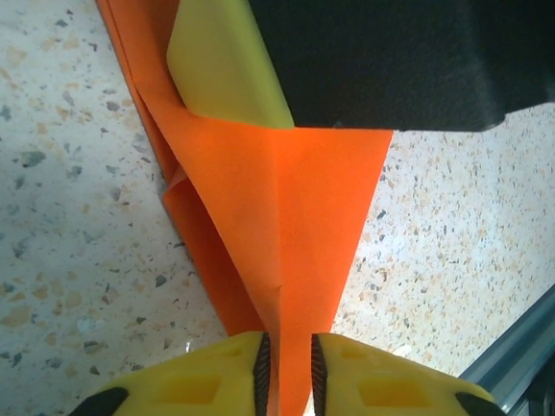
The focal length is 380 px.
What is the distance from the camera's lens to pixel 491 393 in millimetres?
217

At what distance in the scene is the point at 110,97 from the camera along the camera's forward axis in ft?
0.287

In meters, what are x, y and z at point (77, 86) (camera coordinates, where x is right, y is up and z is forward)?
(-0.044, 0.027, 0.083)

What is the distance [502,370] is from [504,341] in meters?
0.018

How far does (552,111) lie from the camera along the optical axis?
10.00 inches

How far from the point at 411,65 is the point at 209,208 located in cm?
6.0

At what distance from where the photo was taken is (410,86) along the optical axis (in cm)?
6.1

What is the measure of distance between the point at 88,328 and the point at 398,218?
117 millimetres

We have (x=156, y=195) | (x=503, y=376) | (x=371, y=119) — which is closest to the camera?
(x=371, y=119)

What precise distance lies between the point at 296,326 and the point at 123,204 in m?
0.065

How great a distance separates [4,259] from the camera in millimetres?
77

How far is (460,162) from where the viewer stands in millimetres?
182

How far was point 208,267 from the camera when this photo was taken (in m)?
0.102

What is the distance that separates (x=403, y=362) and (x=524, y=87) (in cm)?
5.4

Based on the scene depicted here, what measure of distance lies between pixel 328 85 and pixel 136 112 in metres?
0.051

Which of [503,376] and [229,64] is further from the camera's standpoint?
[503,376]

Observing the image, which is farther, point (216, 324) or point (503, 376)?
point (503, 376)

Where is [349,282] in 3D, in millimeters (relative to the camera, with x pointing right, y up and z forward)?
(27, -28, 138)

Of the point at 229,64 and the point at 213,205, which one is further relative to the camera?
the point at 213,205

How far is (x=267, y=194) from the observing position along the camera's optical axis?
110 millimetres

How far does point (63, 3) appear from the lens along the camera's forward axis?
0.081 metres

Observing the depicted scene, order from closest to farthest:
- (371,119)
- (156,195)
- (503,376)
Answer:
(371,119), (156,195), (503,376)

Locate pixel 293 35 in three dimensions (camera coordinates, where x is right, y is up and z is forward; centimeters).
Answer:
(0.3, 2.9, 6.2)
